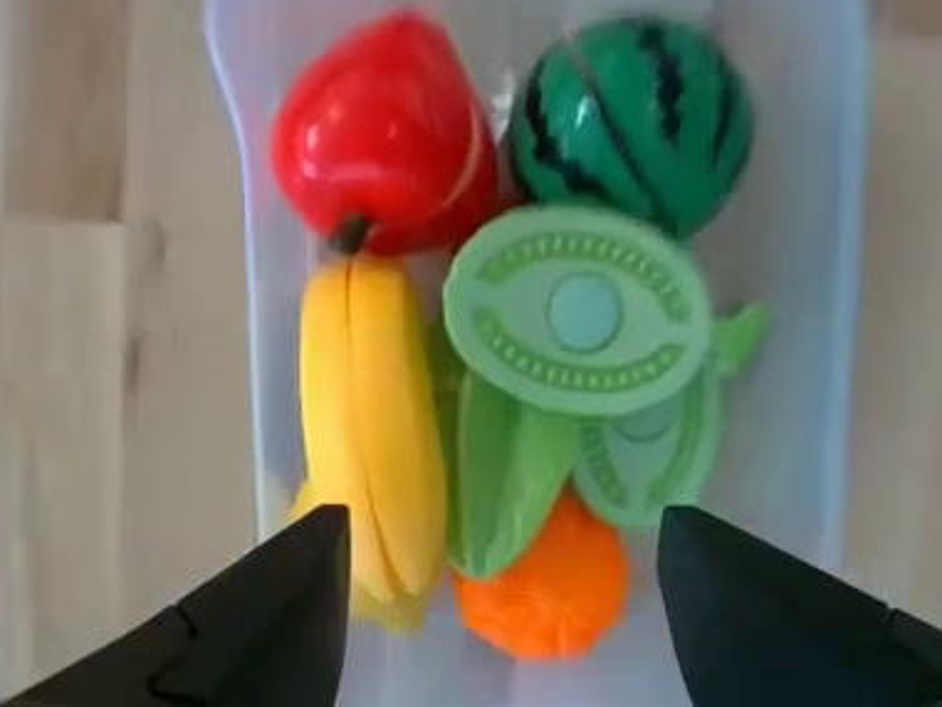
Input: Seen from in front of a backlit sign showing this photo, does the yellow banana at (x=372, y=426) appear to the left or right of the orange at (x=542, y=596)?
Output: left
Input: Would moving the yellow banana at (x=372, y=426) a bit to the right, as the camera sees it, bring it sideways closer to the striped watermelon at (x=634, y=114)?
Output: yes
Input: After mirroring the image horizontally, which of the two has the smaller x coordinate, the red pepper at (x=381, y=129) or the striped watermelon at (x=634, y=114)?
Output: the striped watermelon
